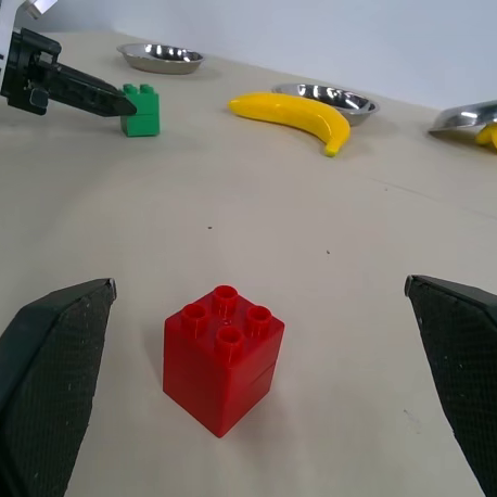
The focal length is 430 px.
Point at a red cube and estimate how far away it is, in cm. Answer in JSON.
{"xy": [222, 341], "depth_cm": 13.7}
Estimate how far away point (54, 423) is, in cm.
6.9
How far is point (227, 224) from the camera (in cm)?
28.4
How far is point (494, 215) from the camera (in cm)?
34.7
